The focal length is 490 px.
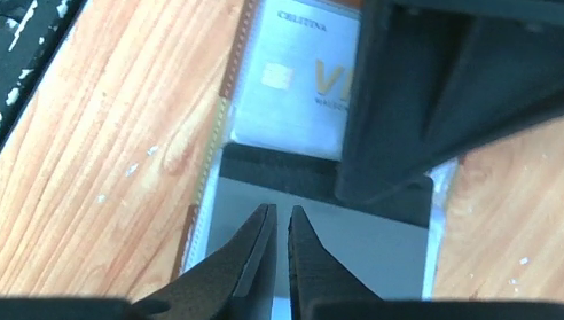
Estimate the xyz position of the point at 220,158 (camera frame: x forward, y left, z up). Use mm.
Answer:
(184, 23, 0)

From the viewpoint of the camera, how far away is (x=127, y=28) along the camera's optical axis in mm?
181

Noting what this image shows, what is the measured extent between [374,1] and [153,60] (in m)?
0.097

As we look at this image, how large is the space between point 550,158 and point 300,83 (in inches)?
4.60

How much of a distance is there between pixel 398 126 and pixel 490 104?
0.087 ft

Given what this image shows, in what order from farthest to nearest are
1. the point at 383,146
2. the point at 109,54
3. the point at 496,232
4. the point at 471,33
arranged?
the point at 496,232, the point at 109,54, the point at 383,146, the point at 471,33

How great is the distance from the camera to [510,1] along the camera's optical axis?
107 millimetres

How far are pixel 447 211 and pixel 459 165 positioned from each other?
2.0 centimetres

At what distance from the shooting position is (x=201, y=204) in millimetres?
186

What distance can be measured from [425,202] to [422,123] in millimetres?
57

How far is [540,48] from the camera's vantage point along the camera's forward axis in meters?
0.124

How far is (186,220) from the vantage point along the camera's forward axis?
19.9 cm

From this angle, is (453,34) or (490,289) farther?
(490,289)

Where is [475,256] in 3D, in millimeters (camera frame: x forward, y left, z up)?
(215, -85, -43)

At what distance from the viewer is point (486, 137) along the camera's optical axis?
0.141m

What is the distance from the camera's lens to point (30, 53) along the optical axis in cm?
18.0

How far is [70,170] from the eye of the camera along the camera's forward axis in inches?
7.47

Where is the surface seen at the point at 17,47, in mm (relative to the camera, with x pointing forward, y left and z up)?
(179, 95, 40)

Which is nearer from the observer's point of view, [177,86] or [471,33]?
[471,33]

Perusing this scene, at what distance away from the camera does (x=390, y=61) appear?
0.441 ft

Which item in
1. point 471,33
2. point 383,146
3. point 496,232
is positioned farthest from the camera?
point 496,232

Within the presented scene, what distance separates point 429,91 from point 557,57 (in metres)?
0.034

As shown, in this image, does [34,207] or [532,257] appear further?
[532,257]
